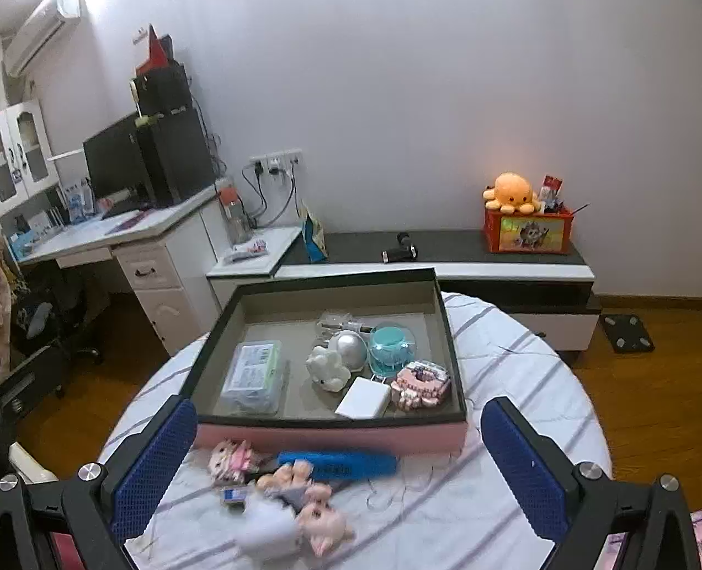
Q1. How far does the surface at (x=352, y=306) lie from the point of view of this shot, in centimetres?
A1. It's 47.0 cm away.

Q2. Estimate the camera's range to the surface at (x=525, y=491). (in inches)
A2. It's 2.8 in away.

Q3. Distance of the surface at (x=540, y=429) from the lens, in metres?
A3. The camera is 0.271 m from the surface at (x=540, y=429).

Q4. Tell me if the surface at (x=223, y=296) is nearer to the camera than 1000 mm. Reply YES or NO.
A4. NO

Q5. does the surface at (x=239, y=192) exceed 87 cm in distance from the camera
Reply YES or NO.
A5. YES

